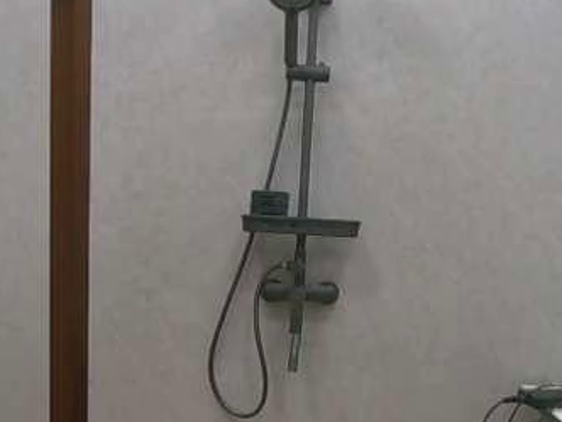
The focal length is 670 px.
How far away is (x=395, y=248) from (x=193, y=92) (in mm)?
633

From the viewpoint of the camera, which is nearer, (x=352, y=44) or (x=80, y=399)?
(x=80, y=399)

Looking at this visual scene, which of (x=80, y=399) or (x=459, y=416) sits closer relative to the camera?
(x=80, y=399)

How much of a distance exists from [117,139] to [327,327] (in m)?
0.71

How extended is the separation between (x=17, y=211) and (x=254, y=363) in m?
0.71

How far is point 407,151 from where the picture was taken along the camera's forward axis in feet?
5.52

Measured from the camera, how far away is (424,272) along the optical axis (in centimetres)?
167.1

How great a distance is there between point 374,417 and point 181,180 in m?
0.78

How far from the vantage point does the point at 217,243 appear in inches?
67.30

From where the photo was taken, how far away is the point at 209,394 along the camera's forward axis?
1.70 meters

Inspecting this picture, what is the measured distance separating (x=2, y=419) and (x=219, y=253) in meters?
0.72

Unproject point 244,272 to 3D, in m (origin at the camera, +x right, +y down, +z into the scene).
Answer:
(-0.091, 0.157, 1.699)

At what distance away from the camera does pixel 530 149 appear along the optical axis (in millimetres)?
1660

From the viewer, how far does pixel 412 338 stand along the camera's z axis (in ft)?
5.47

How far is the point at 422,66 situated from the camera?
1.69m

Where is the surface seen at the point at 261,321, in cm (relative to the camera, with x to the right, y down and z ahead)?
(-5.0, 28.2, 169.3)

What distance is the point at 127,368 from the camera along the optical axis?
5.640 feet

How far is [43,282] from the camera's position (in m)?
1.71

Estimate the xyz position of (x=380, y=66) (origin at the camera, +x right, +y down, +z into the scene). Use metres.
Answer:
(0.246, -0.351, 1.693)

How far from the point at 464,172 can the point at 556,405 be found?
1.998ft

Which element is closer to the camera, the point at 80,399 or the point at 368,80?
the point at 80,399
